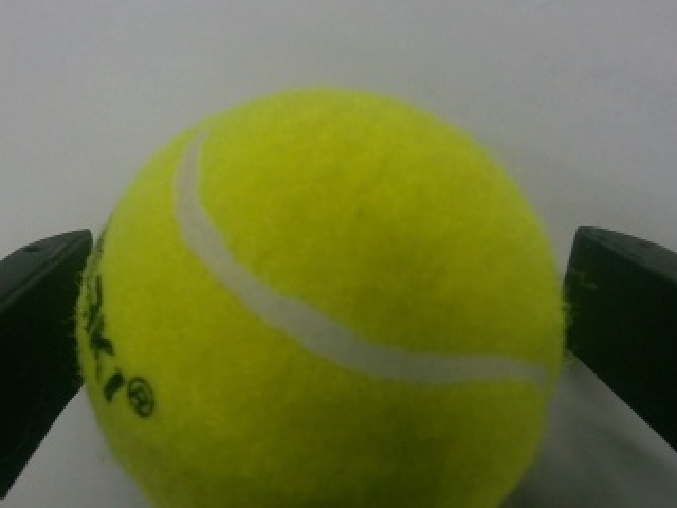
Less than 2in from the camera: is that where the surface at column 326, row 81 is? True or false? False
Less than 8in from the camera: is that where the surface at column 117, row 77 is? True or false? True
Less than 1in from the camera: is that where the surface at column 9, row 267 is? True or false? False
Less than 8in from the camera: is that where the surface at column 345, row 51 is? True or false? True
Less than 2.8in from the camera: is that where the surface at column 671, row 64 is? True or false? False
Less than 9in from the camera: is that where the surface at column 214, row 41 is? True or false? True
